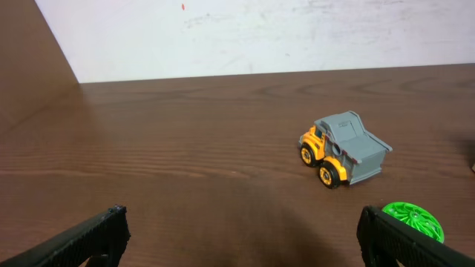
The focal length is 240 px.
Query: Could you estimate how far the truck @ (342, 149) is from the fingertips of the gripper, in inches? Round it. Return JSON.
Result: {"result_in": 8}
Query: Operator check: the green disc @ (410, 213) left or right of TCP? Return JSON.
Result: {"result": "right"}
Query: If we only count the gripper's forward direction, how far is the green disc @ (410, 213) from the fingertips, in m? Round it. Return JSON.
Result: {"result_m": 0.10}
